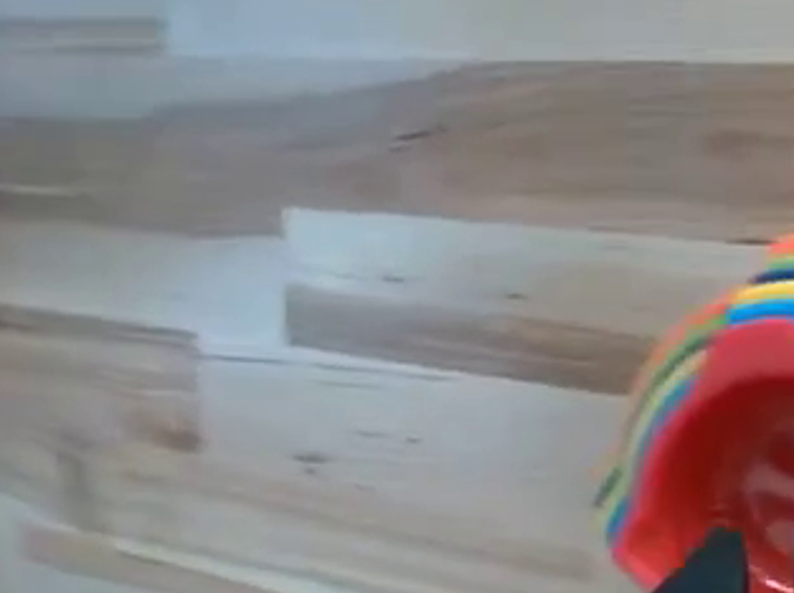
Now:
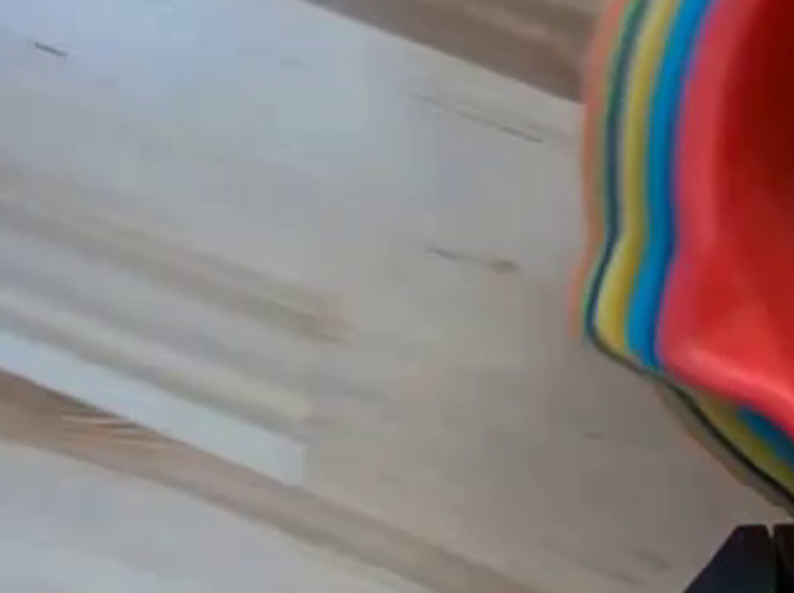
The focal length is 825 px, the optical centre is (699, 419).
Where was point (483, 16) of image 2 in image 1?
[646, 376]
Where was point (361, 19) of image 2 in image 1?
[578, 391]
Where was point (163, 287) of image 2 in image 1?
[489, 564]
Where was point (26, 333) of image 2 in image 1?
out of view
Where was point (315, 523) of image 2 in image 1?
out of view
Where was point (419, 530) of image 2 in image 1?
out of view
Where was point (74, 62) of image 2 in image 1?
[428, 445]
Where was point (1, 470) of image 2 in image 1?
out of view
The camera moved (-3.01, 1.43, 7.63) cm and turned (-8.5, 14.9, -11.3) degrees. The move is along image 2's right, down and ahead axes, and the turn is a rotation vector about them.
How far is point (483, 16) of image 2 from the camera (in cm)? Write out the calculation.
Match in image 1: (646, 376)
Lens distortion: small
Without the rotation = (646, 376) rotated by (8.5, -14.9, 11.3) degrees = (442, 213)
Parallax in y = 213 - 16 = 197 px
Pixels from centre = 213 - 419 = -206 px
Depth = (focal length * move down - pixels from centre * move ahead) / parallax = (825 * 1.43 - (-206) * 7.63) / 197 = (1179.75 - (-1571.78)) / 197 = 2751.53 / 197 = 14.0 cm
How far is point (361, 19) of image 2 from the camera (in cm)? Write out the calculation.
Match in image 1: (578, 391)
Lens distortion: small
Without the rotation = (578, 391) rotated by (8.5, -14.9, 11.3) degrees = (363, 212)
Parallax in y = 212 - 19 = 193 px
Pixels from centre = 212 - 419 = -207 px
Depth = (focal length * move down - pixels from centre * move ahead) / parallax = (825 * 1.43 - (-207) * 7.63) / 193 = (1179.75 - (-1579.41)) / 193 = 2759.16 / 193 = 14.3 cm
